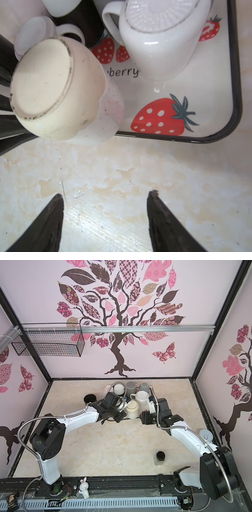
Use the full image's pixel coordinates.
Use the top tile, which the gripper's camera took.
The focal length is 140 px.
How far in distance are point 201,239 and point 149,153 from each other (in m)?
0.105

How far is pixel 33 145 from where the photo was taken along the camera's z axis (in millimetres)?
261

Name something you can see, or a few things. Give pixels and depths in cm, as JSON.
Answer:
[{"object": "mug", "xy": [50, 87], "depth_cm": 10.1}, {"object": "tray", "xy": [235, 109], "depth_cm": 18.6}]

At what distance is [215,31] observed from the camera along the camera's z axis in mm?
221

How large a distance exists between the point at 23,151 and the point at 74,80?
255mm

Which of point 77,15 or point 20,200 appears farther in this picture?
point 20,200

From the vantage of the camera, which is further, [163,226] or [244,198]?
[244,198]

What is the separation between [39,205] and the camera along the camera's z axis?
23.5cm

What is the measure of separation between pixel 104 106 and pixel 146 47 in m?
0.077

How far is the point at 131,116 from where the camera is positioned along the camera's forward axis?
227 millimetres

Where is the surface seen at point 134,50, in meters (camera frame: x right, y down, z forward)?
(0.008, -0.080, 0.160)

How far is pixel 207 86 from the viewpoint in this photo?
21.2 centimetres

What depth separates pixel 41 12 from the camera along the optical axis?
21.7 centimetres

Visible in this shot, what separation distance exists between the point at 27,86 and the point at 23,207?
242 mm

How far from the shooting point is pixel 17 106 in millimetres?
106

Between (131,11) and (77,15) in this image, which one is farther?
(77,15)

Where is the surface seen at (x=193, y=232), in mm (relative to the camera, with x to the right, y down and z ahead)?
(78, 118, 187)

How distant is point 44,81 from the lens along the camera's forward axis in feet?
0.342
